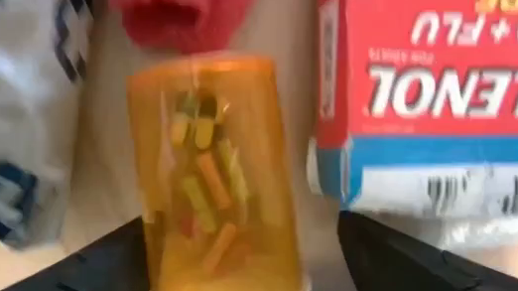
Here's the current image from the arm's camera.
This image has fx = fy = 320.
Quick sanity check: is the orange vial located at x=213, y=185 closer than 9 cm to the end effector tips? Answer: Yes
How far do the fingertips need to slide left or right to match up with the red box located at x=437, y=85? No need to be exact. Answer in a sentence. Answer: Compared with the fingertips, the red box located at x=437, y=85 sits off to the side by 0.04 m right.
